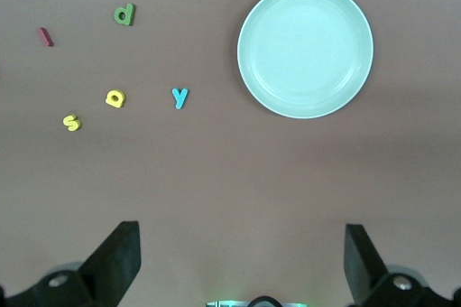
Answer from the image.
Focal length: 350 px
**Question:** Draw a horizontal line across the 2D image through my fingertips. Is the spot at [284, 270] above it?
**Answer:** No.

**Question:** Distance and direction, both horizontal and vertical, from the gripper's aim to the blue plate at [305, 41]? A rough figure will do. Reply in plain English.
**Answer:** Depth aside, aligning with the blue plate at [305, 41] needs a move of 7 centimeters right and 11 centimeters up.

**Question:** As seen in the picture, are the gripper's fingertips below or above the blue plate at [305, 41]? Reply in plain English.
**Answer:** In the picture, the gripper's fingertips are below the blue plate at [305, 41].

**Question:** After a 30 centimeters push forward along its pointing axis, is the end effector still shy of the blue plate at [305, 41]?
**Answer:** yes

